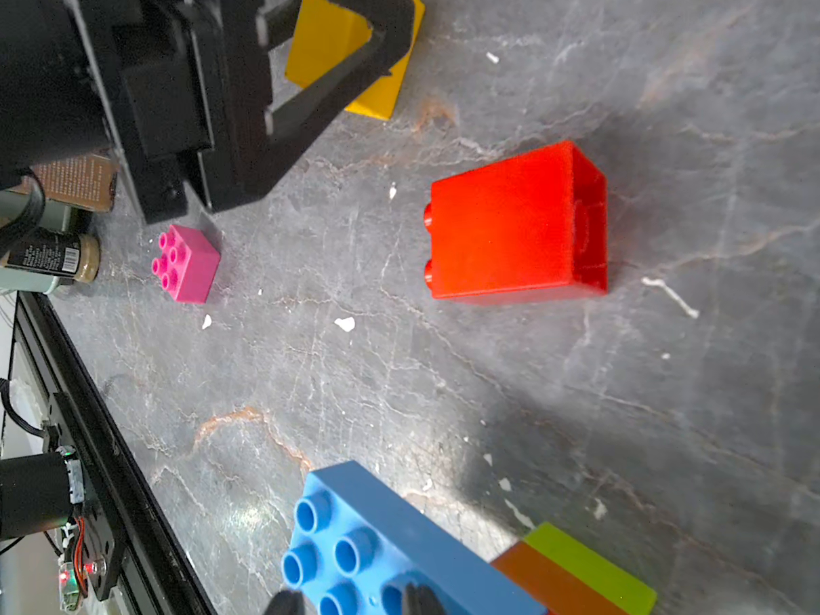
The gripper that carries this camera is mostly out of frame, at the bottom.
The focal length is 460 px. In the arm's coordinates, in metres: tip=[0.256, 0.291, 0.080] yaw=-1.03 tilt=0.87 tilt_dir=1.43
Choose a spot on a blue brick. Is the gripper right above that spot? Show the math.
Blue brick: at (447, 573)
Spot straight below the gripper: (391, 589)
Offset right in the picture ≈ 0.012 m
Offset up in the picture ≈ 0.004 m
Picture right, in the arm's axes = (cos(yaw), sin(yaw)) = (cos(-1.03), sin(-1.03)) = (0.515, -0.857)
Picture up, in the arm's axes = (-sin(yaw), cos(yaw)) = (0.857, 0.515)
Move = offset right × picture right + offset up × picture up = 0.012 × (0.515, -0.857) + 0.004 × (0.857, 0.515) = (0.010, -0.008) m
Target = tip + move = (0.256, 0.291) + (0.010, -0.008) = (0.266, 0.283) m
Length of the move = √(0.010² + (-0.008)²) = 0.013 m
Lined up (within 0.02 m)? 0.013 < 0.02, so yes
